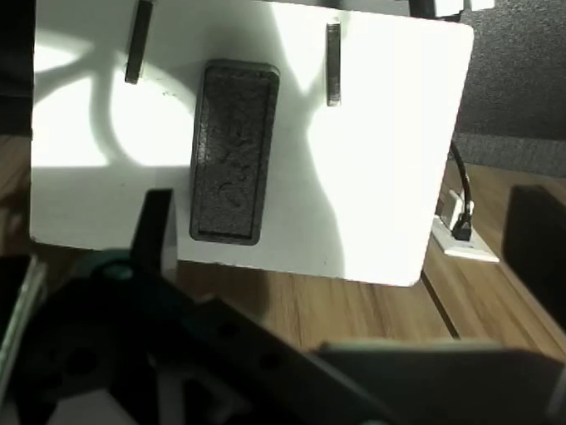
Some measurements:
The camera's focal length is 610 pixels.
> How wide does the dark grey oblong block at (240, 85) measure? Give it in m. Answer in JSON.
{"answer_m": 0.055}
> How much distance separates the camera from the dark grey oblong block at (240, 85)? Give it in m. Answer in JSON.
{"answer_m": 0.421}
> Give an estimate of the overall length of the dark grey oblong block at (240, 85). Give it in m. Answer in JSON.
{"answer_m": 0.131}
